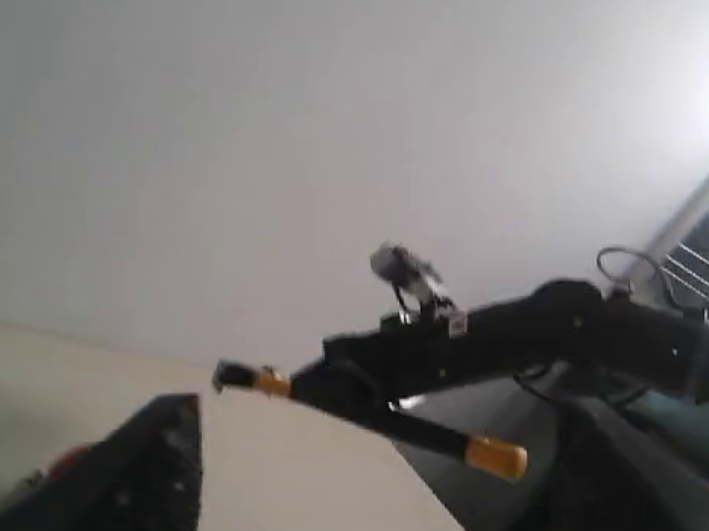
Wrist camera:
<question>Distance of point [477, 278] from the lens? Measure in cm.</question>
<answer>About 115.9 centimetres from the camera.</answer>
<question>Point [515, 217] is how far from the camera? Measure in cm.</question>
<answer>Point [515, 217] sits about 112.2 centimetres away.</answer>
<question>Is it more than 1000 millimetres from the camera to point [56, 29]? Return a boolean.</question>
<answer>False</answer>
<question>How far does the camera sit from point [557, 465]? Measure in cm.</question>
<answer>I'd say 11.8 centimetres.</answer>
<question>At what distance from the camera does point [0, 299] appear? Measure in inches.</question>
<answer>It's about 27.1 inches away.</answer>
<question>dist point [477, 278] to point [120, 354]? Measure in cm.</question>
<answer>Around 58.1 centimetres, point to point.</answer>
